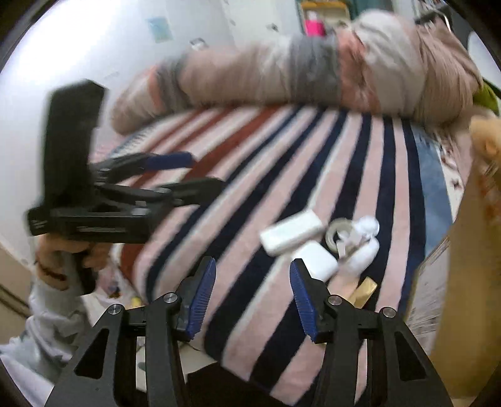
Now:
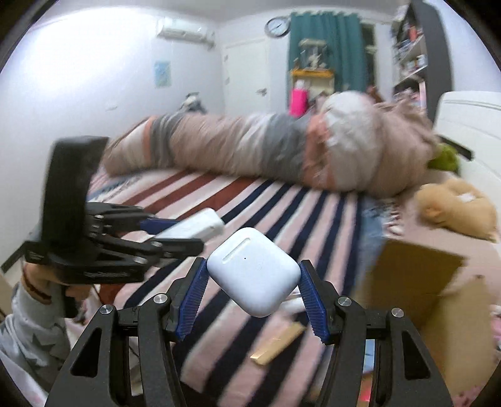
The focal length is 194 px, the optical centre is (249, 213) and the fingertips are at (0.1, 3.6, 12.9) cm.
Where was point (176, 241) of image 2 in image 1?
[187, 184]
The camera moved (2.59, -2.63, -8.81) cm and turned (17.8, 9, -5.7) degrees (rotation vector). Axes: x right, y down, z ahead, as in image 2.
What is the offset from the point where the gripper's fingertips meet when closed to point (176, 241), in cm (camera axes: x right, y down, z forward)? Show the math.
In image 1: (187, 184)
Lens distortion: too large to triangulate
Depth ≈ 16.1 cm
Right of the camera ≈ -6.5 cm
Down from the camera ≈ 2.4 cm
From the fingertips = (right, down, depth) − fingertips = (-6.5, 2.4, 16.1) − (0.1, 3.6, 12.9) = (-6.6, -1.2, 3.2) cm
Between the fingers? no
